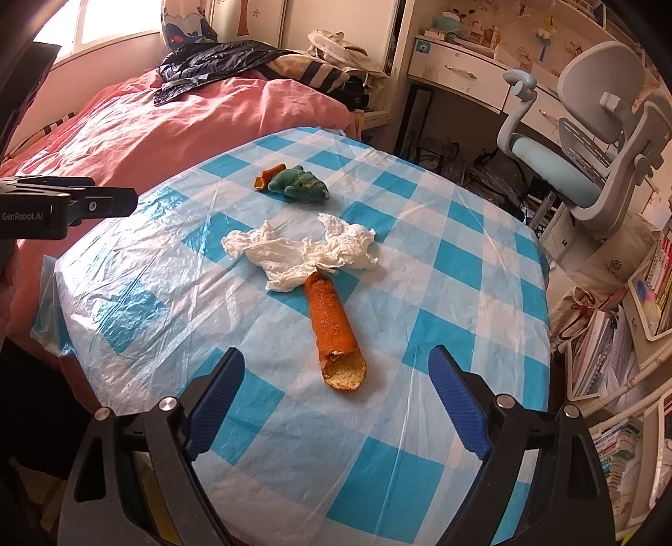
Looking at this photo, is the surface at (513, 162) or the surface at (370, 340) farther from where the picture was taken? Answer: The surface at (513, 162)
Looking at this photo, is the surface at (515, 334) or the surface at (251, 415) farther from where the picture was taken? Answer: The surface at (515, 334)
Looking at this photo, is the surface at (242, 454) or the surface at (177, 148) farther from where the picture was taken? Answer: The surface at (177, 148)
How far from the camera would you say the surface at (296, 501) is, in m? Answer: 0.098 metres
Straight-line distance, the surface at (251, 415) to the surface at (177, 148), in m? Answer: 0.387 metres
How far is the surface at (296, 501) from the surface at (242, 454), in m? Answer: 0.039 metres
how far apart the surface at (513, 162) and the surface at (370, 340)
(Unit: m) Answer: 1.502 metres
